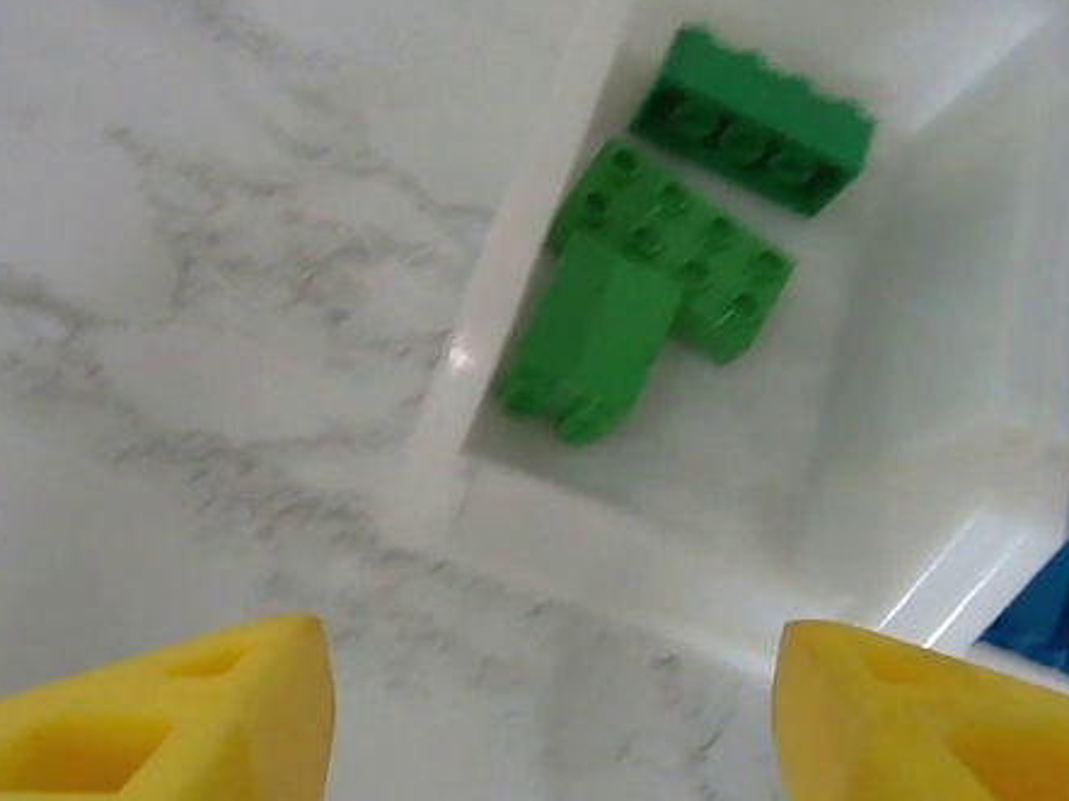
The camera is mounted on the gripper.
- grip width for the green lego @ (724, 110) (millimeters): 34
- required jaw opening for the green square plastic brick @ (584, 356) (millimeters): 31
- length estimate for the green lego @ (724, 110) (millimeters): 62
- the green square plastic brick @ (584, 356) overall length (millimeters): 45
